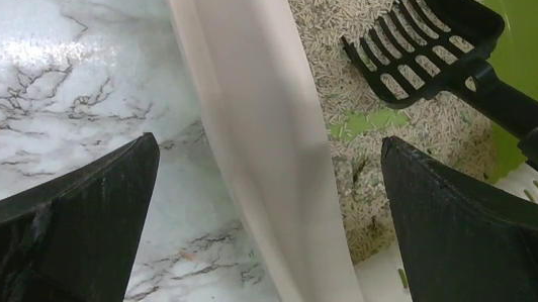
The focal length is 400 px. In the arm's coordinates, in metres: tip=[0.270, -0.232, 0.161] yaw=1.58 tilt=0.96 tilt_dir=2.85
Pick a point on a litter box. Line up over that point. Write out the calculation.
Litter box: pixel (243, 52)
Spot straight below the gripper: (226, 135)
Error right in the picture ≈ -0.001 m
Error up in the picture ≈ 0.040 m
Picture right, in the arm's axes = (cos(yaw), sin(yaw)) = (cos(1.58), sin(1.58)) = (-0.009, 1.000)
Picture up, in the arm's axes = (-sin(yaw), cos(yaw)) = (-1.000, -0.009)
Move = error right × picture right + error up × picture up = -0.001 × (-0.009, 1.000) + 0.040 × (-1.000, -0.009) = (-0.040, -0.001) m
Target = tip + move = (0.270, -0.232) + (-0.040, -0.001) = (0.230, -0.233) m
Length of the move = √((-0.040)² + (-0.001)²) = 0.040 m
Lined up before moving (within 0.02 m)? 0.040 ≥ 0.02, so no
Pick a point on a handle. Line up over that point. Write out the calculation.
Handle: pixel (512, 109)
Spot straight below the gripper: (226, 135)
Error right in the picture ≈ 0.147 m
Error up in the picture ≈ 0.013 m
Picture right, in the arm's axes = (cos(yaw), sin(yaw)) = (cos(1.58), sin(1.58)) = (-0.009, 1.000)
Picture up, in the arm's axes = (-sin(yaw), cos(yaw)) = (-1.000, -0.009)
Move = error right × picture right + error up × picture up = 0.147 × (-0.009, 1.000) + 0.013 × (-1.000, -0.009) = (-0.014, 0.147) m
Target = tip + move = (0.270, -0.232) + (-0.014, 0.147) = (0.256, -0.085) m
Length of the move = √((-0.014)² + 0.147²) = 0.148 m
Lined up before moving (within 0.02 m)? 0.148 ≥ 0.02, so no
